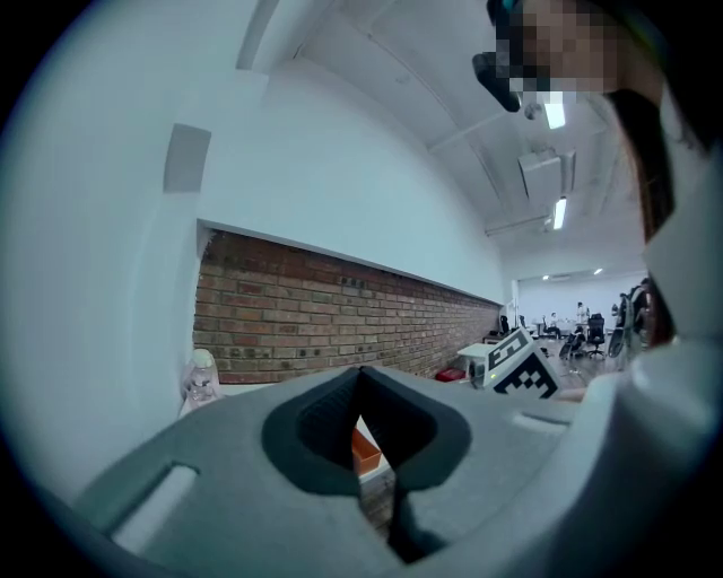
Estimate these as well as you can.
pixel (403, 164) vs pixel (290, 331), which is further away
Pixel (403, 164).
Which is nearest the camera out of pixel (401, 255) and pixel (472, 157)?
Pixel (401, 255).
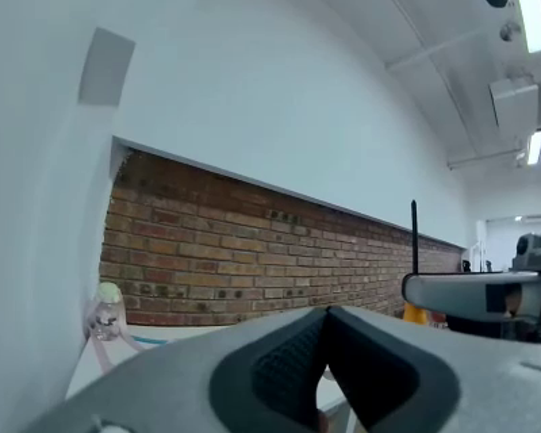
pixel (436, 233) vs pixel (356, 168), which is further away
Pixel (436, 233).
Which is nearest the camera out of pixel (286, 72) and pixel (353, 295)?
Pixel (286, 72).
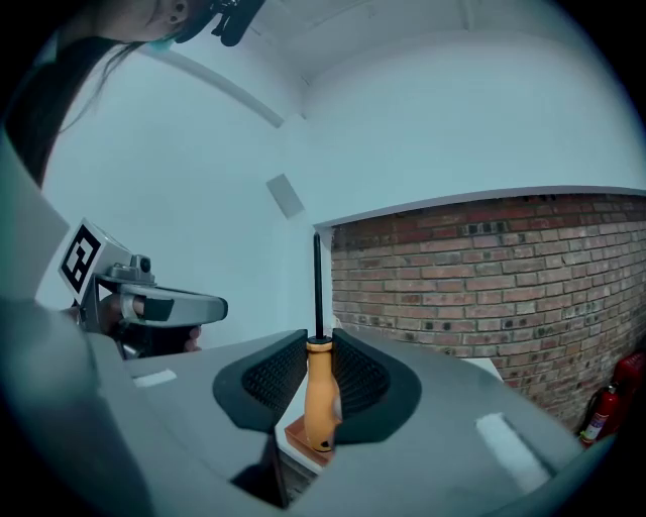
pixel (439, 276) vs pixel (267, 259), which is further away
Pixel (267, 259).
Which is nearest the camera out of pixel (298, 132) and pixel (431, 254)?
Pixel (431, 254).
